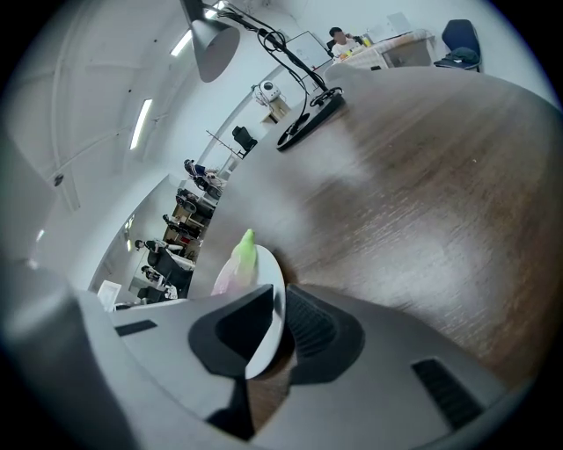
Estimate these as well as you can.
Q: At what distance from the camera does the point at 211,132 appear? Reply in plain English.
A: It's about 3033 millimeters away.
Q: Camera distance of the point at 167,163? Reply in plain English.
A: 3396 millimeters from the camera.
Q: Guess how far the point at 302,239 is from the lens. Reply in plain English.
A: Roughly 133 millimeters from the viewpoint.
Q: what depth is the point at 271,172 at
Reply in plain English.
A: The point at 271,172 sits about 290 millimeters away.
